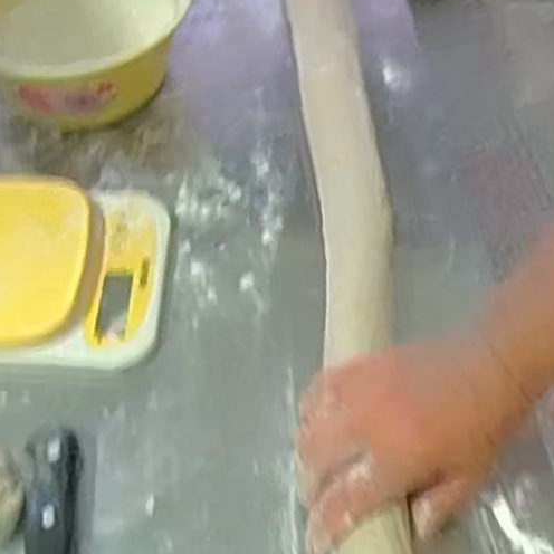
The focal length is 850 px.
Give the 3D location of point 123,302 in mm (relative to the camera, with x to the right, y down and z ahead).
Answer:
(-109, 18, 601)

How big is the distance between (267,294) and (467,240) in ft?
0.513

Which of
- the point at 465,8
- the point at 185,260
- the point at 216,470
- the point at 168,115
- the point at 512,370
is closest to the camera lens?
the point at 512,370

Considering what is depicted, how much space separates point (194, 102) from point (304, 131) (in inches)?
4.54

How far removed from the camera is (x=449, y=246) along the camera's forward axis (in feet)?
2.092

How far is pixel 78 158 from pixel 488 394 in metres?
0.392

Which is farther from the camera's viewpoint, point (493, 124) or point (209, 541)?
point (493, 124)

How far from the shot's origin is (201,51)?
761 millimetres

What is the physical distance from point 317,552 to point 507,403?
13.3 centimetres

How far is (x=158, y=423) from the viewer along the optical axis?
56.0 centimetres

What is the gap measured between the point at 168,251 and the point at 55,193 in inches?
3.73

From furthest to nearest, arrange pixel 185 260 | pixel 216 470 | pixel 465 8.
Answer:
pixel 465 8 > pixel 185 260 > pixel 216 470

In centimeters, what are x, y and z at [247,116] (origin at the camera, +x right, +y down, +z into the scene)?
(-2.5, -13.7, 71.6)

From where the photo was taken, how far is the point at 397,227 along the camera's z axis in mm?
638

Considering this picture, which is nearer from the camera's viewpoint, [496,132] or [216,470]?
[216,470]

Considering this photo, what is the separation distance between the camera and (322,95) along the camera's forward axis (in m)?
0.690

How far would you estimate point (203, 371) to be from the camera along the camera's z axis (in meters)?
0.582

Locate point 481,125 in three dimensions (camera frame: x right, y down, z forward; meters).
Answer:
(0.416, -0.309, 1.734)

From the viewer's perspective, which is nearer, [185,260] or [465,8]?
[185,260]

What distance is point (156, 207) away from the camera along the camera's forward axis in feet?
2.143

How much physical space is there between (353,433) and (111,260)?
23.3 cm

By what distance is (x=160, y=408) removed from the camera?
564 mm

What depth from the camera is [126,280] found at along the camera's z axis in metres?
0.613
